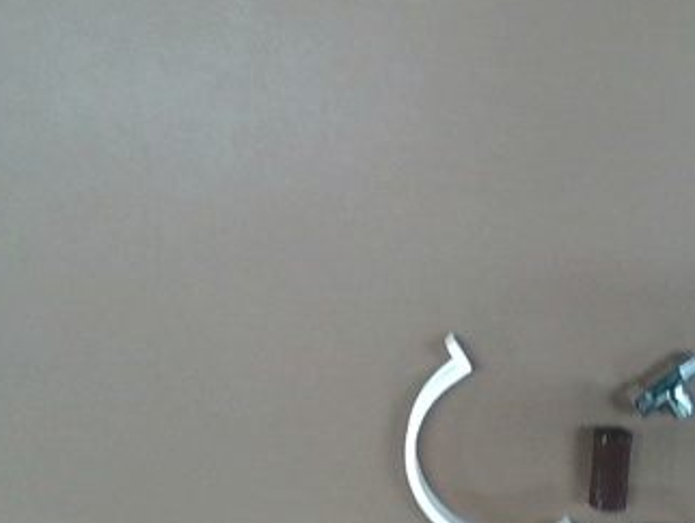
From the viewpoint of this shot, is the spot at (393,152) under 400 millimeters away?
no
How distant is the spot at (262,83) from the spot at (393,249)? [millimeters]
roughly 157 millimeters
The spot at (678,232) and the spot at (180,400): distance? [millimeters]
roughly 407 millimeters
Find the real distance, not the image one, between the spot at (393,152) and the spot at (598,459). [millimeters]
roughly 280 millimeters
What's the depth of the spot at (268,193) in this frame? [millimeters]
roughly 646 millimeters
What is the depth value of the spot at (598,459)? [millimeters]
roughly 616 millimeters
